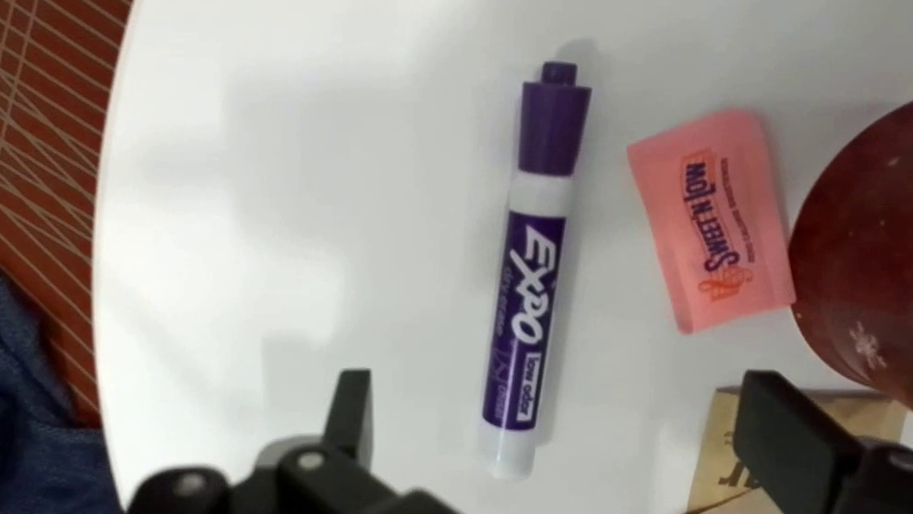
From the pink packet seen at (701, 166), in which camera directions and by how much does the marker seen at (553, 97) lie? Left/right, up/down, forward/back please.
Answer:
Left 4.6 cm, up 1.3 cm, back 1.9 cm.
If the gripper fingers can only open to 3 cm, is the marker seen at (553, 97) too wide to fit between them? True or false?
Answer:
False.
